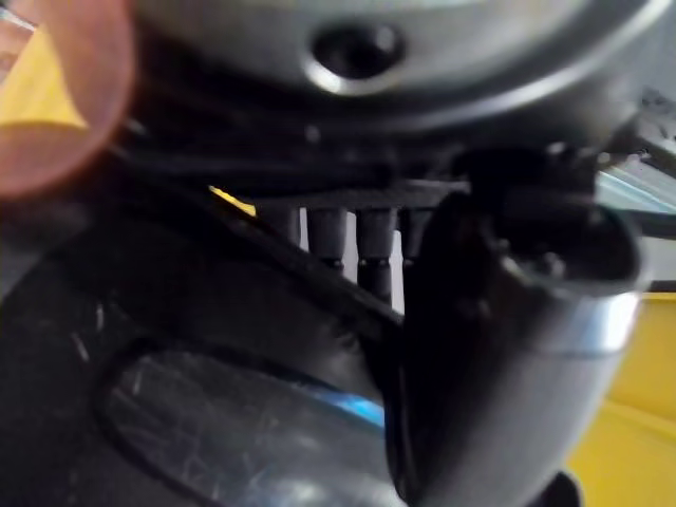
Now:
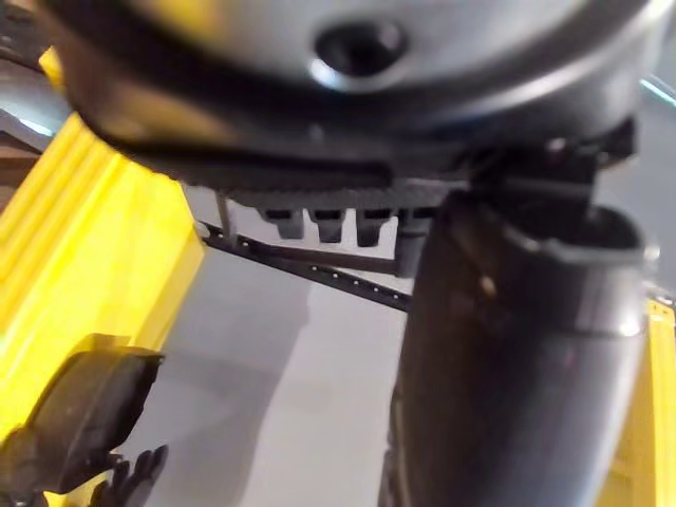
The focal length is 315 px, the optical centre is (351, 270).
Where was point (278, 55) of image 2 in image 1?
moved
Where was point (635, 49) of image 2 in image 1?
on the gripper
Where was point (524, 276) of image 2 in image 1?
on the gripper
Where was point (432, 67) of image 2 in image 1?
moved
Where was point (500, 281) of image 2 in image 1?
on the gripper
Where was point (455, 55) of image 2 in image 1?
moved
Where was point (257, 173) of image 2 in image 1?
on the gripper
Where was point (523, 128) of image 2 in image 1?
on the gripper
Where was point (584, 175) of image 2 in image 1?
on the gripper
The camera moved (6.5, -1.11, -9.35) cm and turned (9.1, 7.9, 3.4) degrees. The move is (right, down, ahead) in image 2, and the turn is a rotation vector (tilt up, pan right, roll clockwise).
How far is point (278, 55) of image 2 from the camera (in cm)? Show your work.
In image 1: it moved, so can't triangulate
Depth ≈ 4.6 cm
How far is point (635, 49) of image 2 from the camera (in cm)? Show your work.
In image 1: it moves with the camera, so can't triangulate
Depth ≈ 4.3 cm
